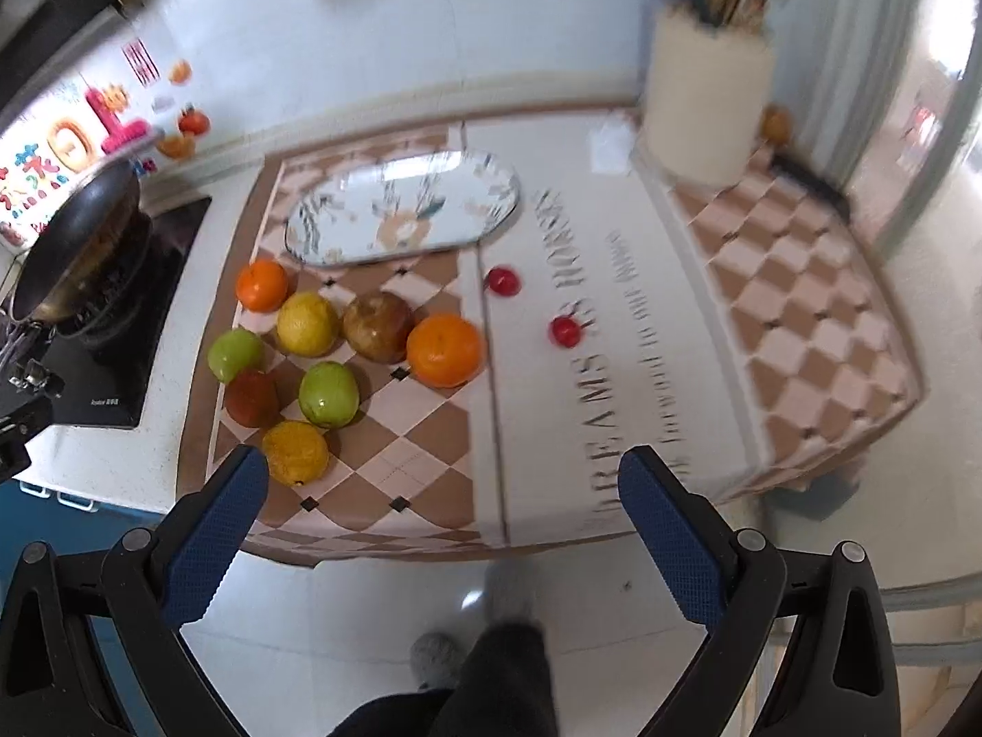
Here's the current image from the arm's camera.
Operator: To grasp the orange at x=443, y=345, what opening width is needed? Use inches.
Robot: 2.5
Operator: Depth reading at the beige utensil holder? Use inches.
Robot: 13.1
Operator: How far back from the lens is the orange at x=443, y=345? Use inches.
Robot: 13.7
